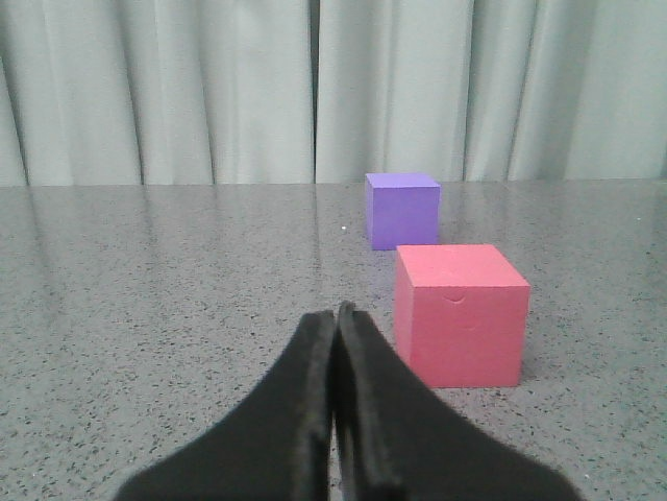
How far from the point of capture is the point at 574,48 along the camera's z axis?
68.9 cm

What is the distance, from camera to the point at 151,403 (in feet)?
0.877

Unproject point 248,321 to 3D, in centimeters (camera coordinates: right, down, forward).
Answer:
(-5.8, 6.4, 34.8)

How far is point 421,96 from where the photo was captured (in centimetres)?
69.3

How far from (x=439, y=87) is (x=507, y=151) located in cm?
13.9

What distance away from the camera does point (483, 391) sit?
272 millimetres

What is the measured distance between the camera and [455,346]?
0.268m

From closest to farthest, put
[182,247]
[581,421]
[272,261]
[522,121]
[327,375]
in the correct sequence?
[327,375]
[581,421]
[272,261]
[182,247]
[522,121]

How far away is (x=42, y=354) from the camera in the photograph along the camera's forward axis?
31.2cm

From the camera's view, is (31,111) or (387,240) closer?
(387,240)

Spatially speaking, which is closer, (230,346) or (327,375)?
(327,375)

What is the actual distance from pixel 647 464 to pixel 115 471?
9.13 inches

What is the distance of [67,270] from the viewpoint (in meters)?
0.435

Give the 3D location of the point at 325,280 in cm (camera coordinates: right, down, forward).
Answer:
(-0.7, 4.3, 41.1)

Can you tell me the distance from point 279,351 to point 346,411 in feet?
0.744

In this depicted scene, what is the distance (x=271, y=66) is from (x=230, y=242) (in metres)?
0.294

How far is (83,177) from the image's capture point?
70.9cm

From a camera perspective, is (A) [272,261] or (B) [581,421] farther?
(A) [272,261]

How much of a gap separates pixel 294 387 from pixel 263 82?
652 millimetres

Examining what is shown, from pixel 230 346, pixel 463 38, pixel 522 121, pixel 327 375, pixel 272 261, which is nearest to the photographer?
pixel 327 375

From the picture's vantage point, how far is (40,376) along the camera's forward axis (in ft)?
0.955

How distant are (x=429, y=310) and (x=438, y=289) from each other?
12 mm

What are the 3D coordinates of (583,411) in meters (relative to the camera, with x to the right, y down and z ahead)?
(0.124, 0.092, 0.258)
